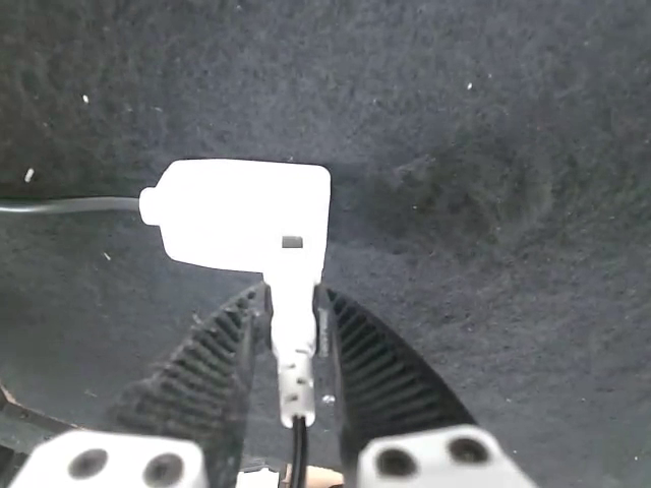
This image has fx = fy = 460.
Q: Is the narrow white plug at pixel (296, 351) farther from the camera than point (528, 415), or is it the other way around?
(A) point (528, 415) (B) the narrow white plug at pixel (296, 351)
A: A
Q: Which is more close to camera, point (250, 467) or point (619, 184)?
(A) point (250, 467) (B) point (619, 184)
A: B
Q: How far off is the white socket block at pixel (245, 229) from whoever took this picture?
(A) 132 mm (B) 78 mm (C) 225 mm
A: A
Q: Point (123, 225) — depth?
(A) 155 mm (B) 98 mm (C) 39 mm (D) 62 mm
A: A
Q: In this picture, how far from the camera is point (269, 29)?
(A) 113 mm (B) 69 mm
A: A
